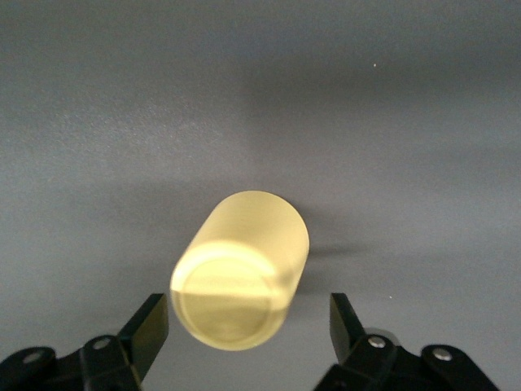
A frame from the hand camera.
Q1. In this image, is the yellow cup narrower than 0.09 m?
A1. yes

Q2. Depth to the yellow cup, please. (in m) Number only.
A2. 0.141

